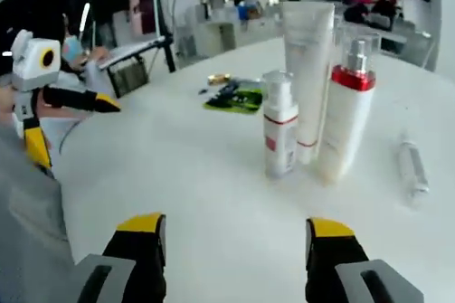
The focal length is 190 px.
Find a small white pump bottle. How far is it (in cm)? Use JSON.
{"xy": [279, 126], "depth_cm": 17.4}
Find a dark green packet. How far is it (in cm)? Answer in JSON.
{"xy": [238, 96], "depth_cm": 40.2}
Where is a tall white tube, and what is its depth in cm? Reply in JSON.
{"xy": [307, 76], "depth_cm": 16.9}
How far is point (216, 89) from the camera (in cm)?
45.3
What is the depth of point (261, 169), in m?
0.235
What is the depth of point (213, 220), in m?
0.184
